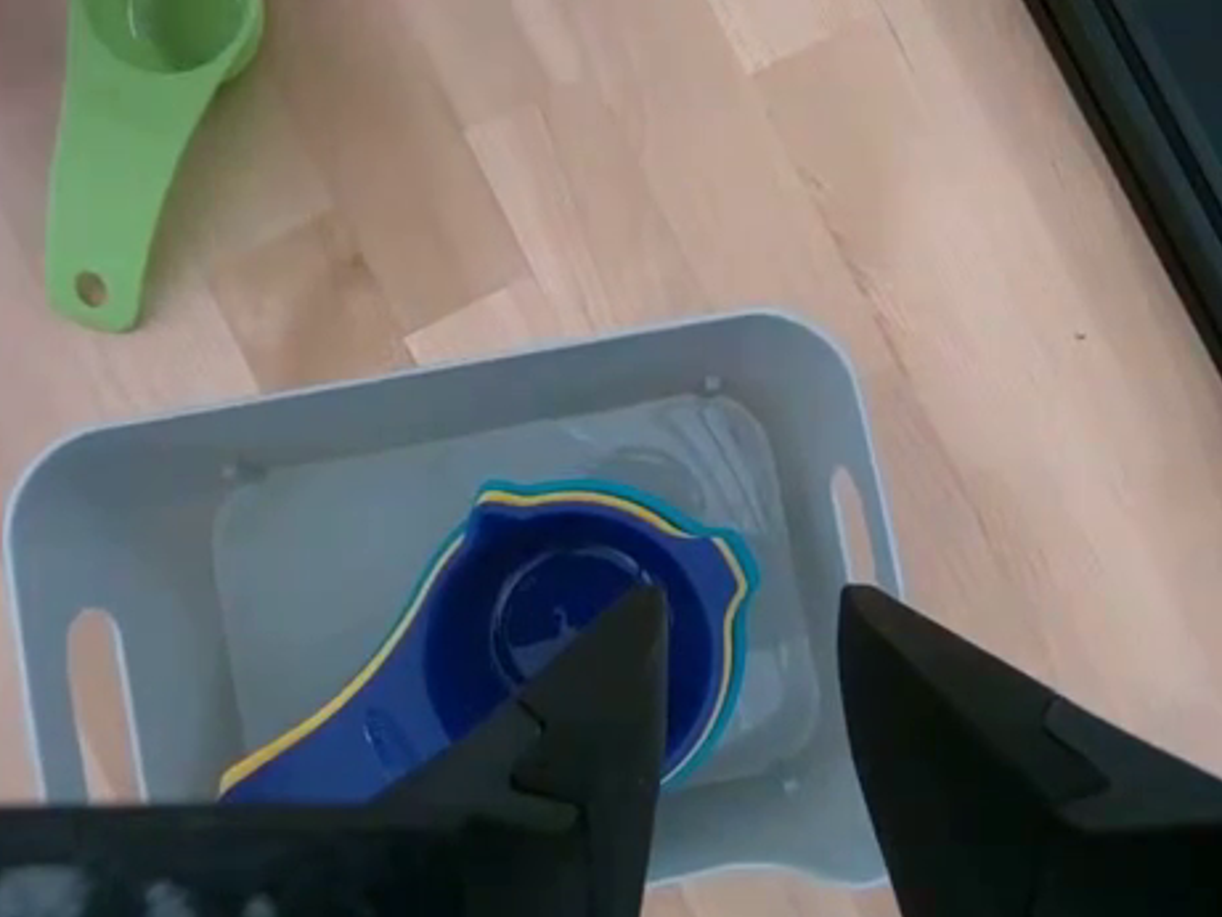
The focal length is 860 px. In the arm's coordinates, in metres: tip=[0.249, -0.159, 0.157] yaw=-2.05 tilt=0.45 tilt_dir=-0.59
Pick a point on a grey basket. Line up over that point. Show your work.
Grey basket: pixel (242, 523)
Spot straight below the gripper: (703, 585)
Offset right in the image: about -0.138 m
Offset up in the image: about 0.016 m
Image right, in the arm's axes = (cos(yaw), sin(yaw)) = (cos(-2.05), sin(-2.05)) = (-0.461, -0.887)
Image up, in the arm's axes = (-sin(yaw), cos(yaw)) = (0.887, -0.461)
Move = offset right * image right + offset up * image up = -0.138 * (-0.461, -0.887) + 0.016 * (0.887, -0.461) = (0.078, 0.115) m
New position = tip + move = (0.249, -0.159) + (0.078, 0.115) = (0.327, -0.044) m
Distance to move = sqrt(0.078^2 + 0.115^2) = 0.139 m
Lined up already (within 0.02 m)? 0.139 >= 0.02, so no
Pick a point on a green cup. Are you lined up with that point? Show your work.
Green cup: pixel (160, 49)
Spot straight below the gripper: (703, 585)
Offset right in the image: about -0.164 m
Offset up in the image: about 0.161 m
Image right, in the arm's axes = (cos(yaw), sin(yaw)) = (cos(-2.05), sin(-2.05)) = (-0.461, -0.887)
Image up, in the arm's axes = (-sin(yaw), cos(yaw)) = (0.887, -0.461)
Move = offset right * image right + offset up * image up = -0.164 * (-0.461, -0.887) + 0.161 * (0.887, -0.461) = (0.218, 0.071) m
New position = tip + move = (0.249, -0.159) + (0.218, 0.071) = (0.467, -0.088) m
Distance to move = sqrt(0.218^2 + 0.071^2) = 0.229 m
Lined up (within 0.02 m)? 0.229 >= 0.02, so no
